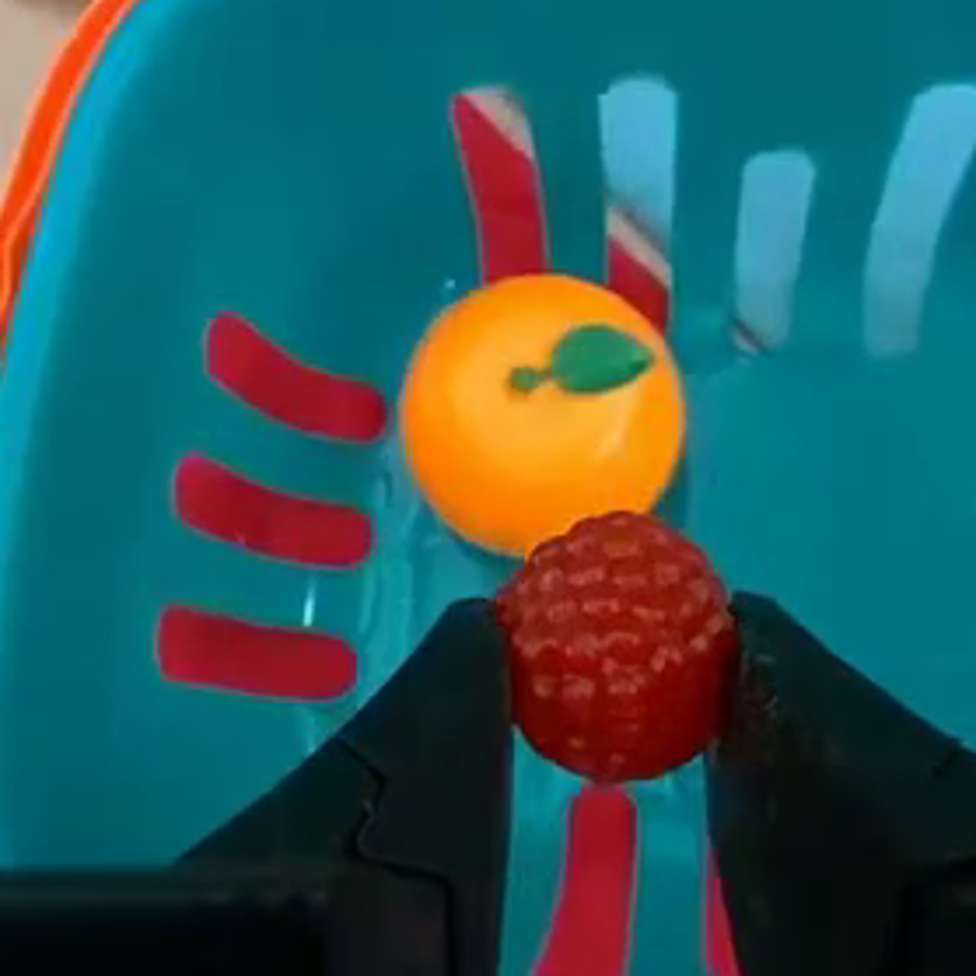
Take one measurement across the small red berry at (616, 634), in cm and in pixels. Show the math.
Real span ≈ 2.3 cm
Edge pixels: (596, 519), (642, 777)
Apparent span = √((642 − 596)² + (777 − 519)²) = 262 px
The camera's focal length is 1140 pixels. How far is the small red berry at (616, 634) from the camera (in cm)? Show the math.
Distance from the camera = focal length × real span ÷ apparent span = 1140 × 2.3 ÷ 262 = 10.0 cm
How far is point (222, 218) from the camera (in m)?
0.192
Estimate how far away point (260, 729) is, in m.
0.209
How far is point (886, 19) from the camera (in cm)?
17.1
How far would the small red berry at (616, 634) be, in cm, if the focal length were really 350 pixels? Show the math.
Distance from the camera = focal length × real span ÷ apparent span = 350 × 2.3 ÷ 262 = 3.1 cm
